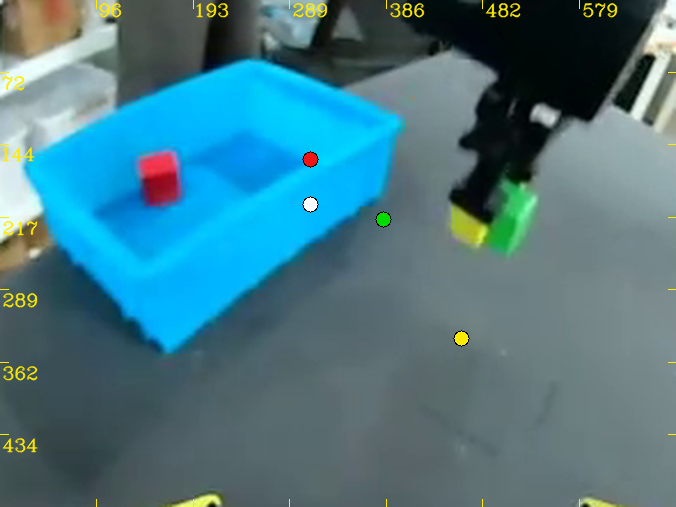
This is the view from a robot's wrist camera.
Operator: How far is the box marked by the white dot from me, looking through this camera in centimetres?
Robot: Around 31.6 centimeters.
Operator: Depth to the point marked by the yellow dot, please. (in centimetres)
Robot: 29.6 centimeters from the camera.
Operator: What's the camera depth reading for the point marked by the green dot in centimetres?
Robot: The point marked by the green dot sits about 37.8 centimeters away.
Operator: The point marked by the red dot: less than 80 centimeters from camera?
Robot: yep
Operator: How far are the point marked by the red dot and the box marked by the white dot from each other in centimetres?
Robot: Just about 11.7 centimeters.
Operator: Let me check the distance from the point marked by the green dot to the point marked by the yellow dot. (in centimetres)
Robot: The distance is about 12.2 centimeters.
